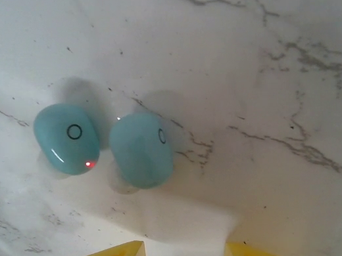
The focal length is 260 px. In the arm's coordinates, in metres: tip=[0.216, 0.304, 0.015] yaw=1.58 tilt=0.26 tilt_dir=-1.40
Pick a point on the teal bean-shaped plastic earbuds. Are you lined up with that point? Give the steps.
Teal bean-shaped plastic earbuds: at (141, 149)
Where the gripper would land: (188, 245)
Error right in the picture ≈ -0.009 m
Error up in the picture ≈ 0.046 m
Picture right, in the arm's axes = (cos(yaw), sin(yaw)) = (cos(1.58), sin(1.58)) = (-0.009, 1.000)
Picture up, in the arm's axes = (-sin(yaw), cos(yaw)) = (-1.000, -0.009)
Move = error right · picture right + error up · picture up = -0.009 · (-0.009, 1.000) + 0.046 · (-1.000, -0.009) = (-0.046, -0.009) m
Target = tip + move = (0.216, 0.304) + (-0.046, -0.009) = (0.170, 0.295) m
Distance to move = √((-0.046)² + (-0.009)²) = 0.047 m
Lined up (within 0.02 m)? 0.047 ≥ 0.02, so no
